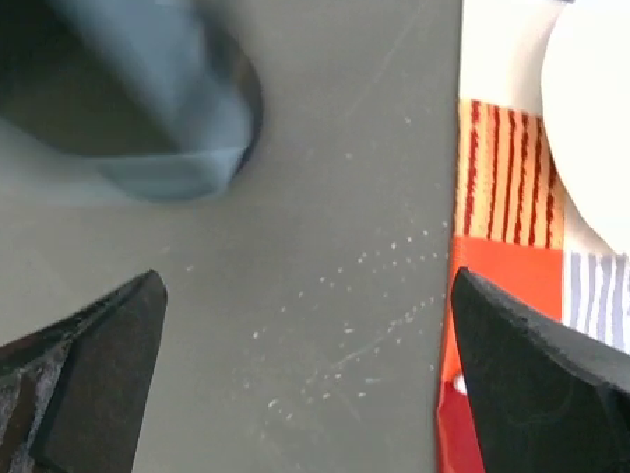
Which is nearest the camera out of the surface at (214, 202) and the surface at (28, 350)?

The surface at (28, 350)

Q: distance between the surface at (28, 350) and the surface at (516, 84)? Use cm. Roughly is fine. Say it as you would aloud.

Thirty-seven centimetres

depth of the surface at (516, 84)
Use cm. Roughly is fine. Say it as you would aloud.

Thirty-nine centimetres

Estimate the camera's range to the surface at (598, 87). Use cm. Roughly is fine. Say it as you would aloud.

Thirty-eight centimetres

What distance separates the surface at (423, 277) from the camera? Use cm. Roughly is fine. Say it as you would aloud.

Thirty-six centimetres

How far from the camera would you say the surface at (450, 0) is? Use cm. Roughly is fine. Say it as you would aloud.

Thirty-nine centimetres

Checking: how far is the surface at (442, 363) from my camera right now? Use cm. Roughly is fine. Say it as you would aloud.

Thirty-five centimetres

